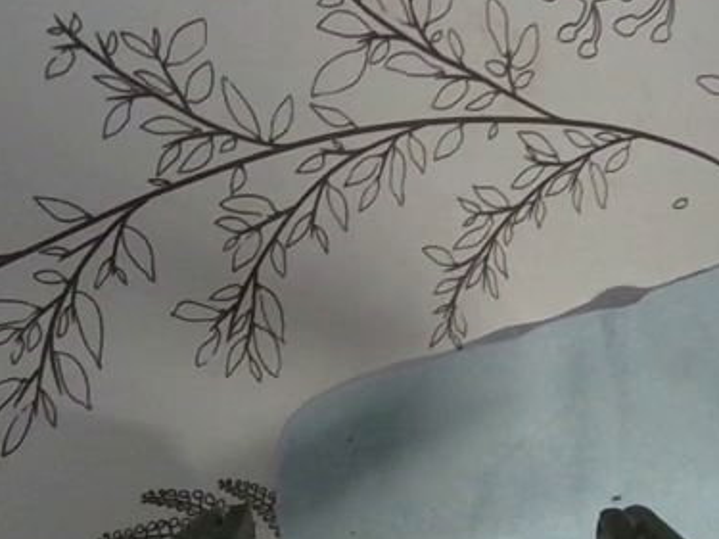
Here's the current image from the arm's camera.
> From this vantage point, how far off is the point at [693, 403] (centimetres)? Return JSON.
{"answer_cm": 13.5}
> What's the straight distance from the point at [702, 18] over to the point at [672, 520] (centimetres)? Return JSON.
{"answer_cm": 8.2}
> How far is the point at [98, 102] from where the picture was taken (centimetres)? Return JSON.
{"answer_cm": 9.6}
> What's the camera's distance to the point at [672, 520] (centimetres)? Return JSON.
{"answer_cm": 13.6}
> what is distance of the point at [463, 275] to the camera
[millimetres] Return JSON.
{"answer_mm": 116}
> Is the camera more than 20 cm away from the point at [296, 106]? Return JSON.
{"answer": false}
